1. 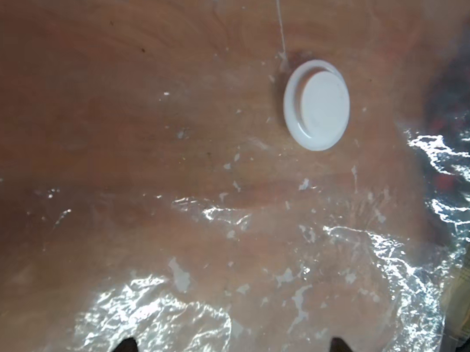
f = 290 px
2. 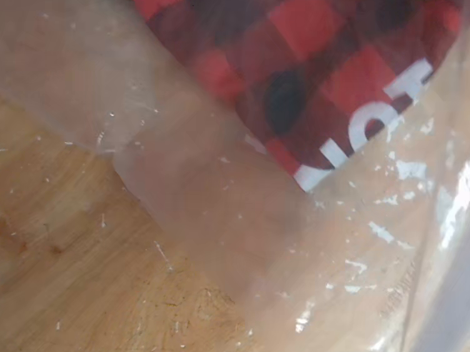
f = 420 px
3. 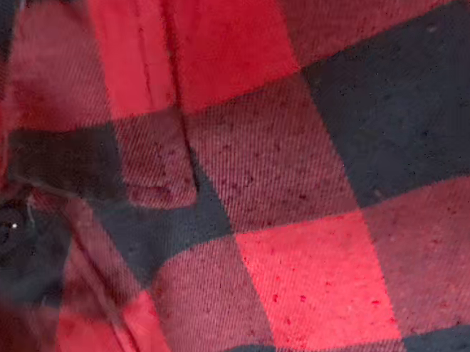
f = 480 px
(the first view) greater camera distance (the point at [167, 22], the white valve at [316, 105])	The white valve at [316, 105].
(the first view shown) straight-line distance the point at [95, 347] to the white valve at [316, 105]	184 millimetres.
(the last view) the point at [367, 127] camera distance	145 millimetres.
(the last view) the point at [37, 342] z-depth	169 millimetres.
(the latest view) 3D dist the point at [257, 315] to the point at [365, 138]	62 millimetres.
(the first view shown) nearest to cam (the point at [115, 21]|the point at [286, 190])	The point at [115, 21].
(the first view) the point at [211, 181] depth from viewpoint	171 millimetres.
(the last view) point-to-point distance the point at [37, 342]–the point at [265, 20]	131 millimetres.
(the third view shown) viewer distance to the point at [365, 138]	146 millimetres.
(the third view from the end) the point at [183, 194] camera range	162 millimetres.
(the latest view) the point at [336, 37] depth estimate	144 millimetres.
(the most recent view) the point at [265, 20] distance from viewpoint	146 millimetres.
